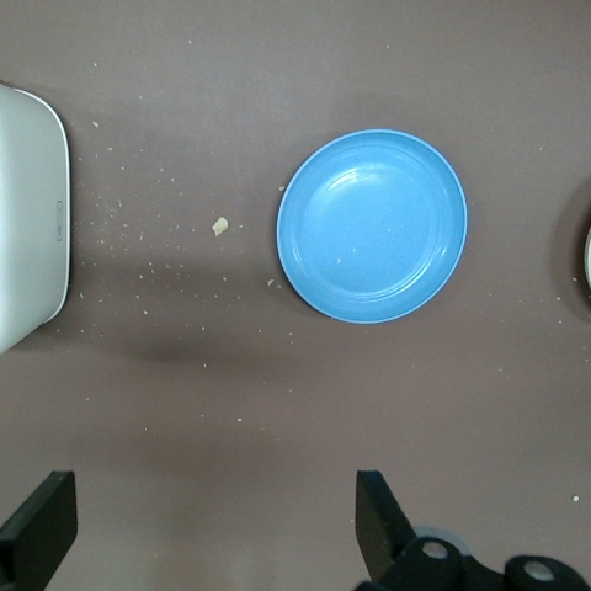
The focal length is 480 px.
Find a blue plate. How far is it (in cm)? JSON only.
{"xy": [373, 216], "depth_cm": 49.9}
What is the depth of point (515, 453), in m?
0.593
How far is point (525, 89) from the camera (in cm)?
48.2
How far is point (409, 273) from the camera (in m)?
0.516
